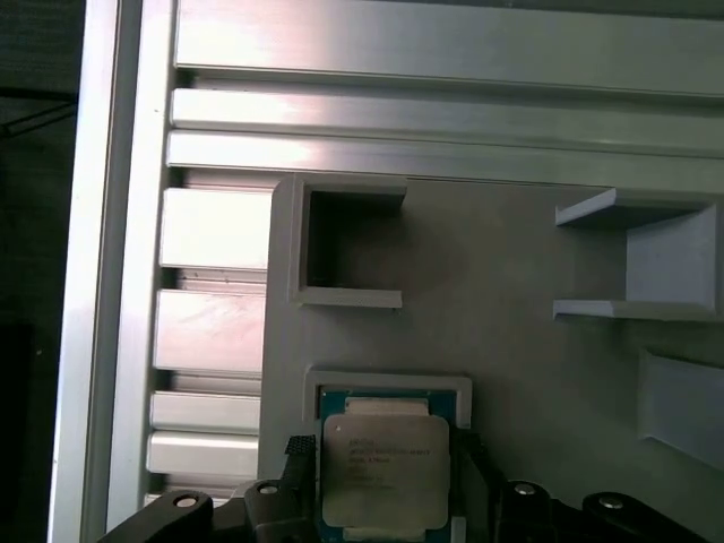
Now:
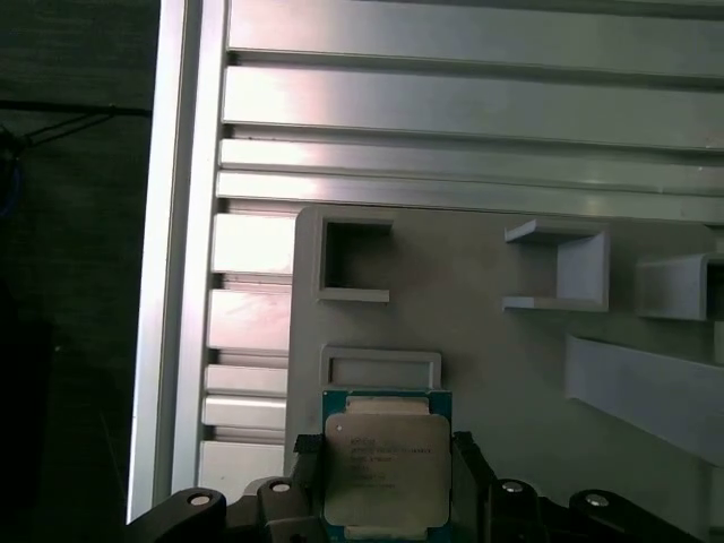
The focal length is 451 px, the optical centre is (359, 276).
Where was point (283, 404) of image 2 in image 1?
[254, 444]
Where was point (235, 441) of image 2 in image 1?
hidden
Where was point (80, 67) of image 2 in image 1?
[64, 54]
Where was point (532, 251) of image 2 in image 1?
[592, 239]
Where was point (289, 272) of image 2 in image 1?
[263, 266]
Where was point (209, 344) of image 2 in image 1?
[157, 363]
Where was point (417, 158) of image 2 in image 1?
[437, 115]
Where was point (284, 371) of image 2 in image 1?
[256, 400]
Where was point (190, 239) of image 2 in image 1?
[132, 221]
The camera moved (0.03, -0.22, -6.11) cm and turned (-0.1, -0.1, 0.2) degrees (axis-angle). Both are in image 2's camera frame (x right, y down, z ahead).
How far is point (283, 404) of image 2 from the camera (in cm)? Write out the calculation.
Match in image 1: (254, 444)
Lens distortion: small
Without the rotation = (254, 444) rotated by (0.1, 0.1, -0.2) degrees = (255, 443)
Parallax in y = 443 - 404 = 39 px
Pixels from centre = 443 - 276 = 167 px
Depth = (focal length * move down - pixels from centre * move ahead) / parallax = (451 * (-0.22) - 167 * (-6.11)) / 39 = (-99.22 - (-1020.37)) / 39 = 921.15 / 39 = 23.6 cm
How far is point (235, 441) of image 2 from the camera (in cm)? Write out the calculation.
Match in image 1: hidden, so can't triangulate
Estimated depth ~ 23.4 cm
